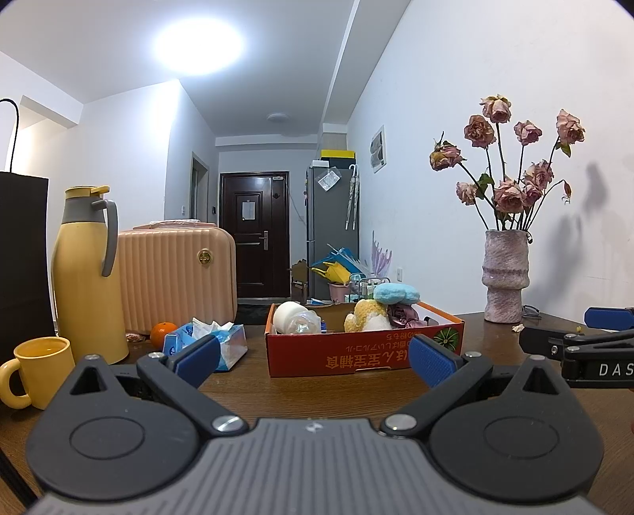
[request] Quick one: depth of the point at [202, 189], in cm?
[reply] Around 400.8 centimetres
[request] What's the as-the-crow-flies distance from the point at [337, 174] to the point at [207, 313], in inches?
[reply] Around 113.0 inches
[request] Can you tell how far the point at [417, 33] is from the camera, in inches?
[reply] Around 52.8 inches
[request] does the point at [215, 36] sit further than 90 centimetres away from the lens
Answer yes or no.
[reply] Yes
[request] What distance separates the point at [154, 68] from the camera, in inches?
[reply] Around 85.1 inches
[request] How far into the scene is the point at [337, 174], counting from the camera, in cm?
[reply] Around 318.5 centimetres
